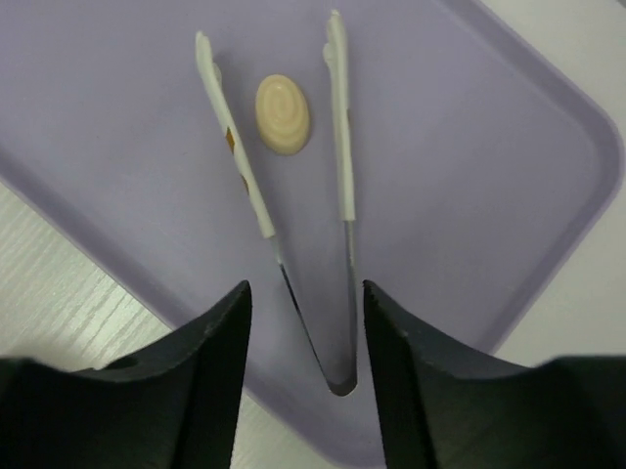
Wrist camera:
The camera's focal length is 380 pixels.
range to pixel (304, 83):
194 mm
pixel (34, 196) z distance from camera:
182 mm
d(pixel (597, 17), pixel (319, 148)):
175 mm
pixel (338, 269) z-depth:
190 mm
depth of pixel (319, 148):
193 mm
real distance pixel (304, 83) to pixel (430, 389):
167 mm
